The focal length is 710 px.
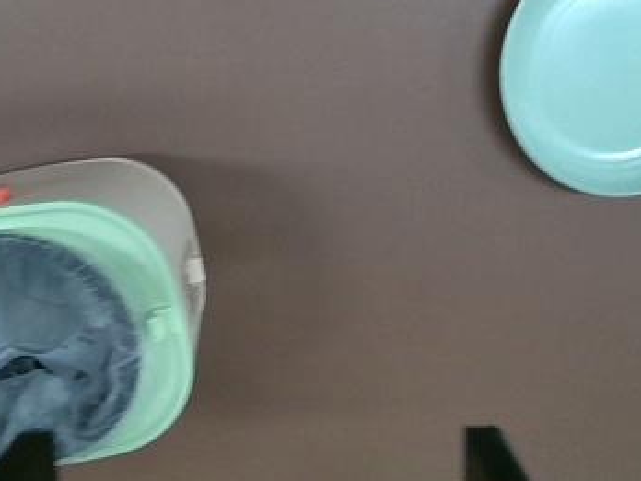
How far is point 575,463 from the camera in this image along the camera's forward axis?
2.124 feet

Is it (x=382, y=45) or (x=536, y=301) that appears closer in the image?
(x=382, y=45)

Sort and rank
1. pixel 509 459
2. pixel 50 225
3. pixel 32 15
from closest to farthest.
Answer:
pixel 509 459
pixel 50 225
pixel 32 15

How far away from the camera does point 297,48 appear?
516mm

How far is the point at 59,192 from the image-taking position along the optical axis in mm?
404

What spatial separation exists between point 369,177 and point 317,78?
0.087 metres

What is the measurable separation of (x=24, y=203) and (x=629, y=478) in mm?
565

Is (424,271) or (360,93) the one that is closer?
(360,93)

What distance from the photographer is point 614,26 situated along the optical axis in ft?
1.689

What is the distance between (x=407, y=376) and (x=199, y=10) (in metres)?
0.342

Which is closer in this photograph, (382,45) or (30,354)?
(30,354)

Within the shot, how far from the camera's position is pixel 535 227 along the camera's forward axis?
0.572 meters

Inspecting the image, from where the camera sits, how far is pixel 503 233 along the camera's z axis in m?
0.572

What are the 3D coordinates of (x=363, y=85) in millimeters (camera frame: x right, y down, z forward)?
(33, -117, 528)

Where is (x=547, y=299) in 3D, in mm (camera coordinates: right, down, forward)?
(188, 48, 594)

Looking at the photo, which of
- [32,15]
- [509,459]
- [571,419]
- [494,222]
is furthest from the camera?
[571,419]

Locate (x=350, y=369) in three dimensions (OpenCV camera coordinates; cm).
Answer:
(2.5, 10.7, 60.5)

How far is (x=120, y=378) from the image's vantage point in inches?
15.86

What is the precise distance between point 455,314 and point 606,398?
6.28 inches

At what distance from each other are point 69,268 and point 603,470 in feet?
1.670

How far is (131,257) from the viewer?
0.389 m

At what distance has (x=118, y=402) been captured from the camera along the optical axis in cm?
40.9

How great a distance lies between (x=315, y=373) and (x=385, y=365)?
59 mm
